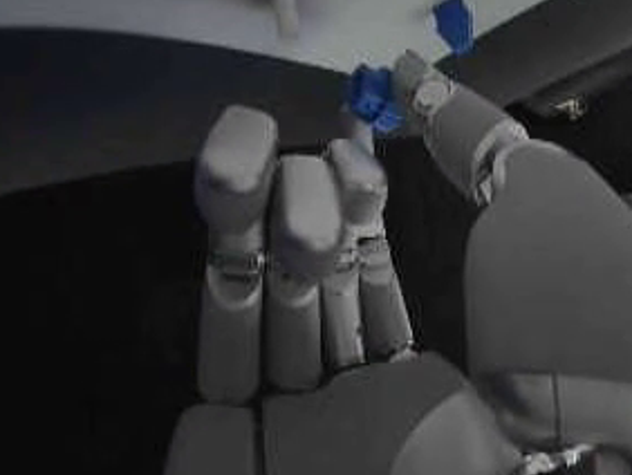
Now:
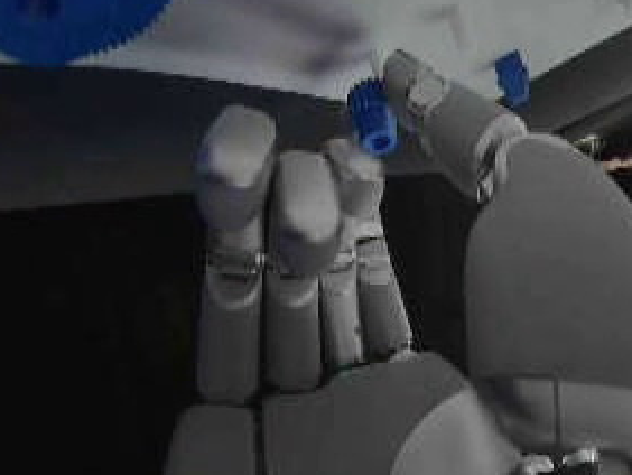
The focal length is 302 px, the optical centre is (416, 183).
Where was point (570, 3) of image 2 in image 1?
out of view
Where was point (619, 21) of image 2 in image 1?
out of view
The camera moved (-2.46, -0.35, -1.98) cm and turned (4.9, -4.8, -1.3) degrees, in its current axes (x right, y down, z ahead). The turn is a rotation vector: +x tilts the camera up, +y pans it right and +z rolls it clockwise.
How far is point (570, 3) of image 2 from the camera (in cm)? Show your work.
In image 1: out of view, so can't triangulate
Depth ≈ 14.9 cm
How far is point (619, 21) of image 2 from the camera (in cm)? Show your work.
In image 1: out of view, so can't triangulate
Depth ≈ 18.6 cm
